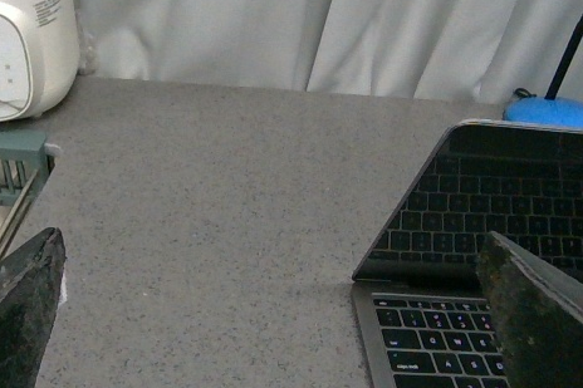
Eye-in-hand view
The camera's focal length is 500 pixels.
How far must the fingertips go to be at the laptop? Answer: 260 millimetres
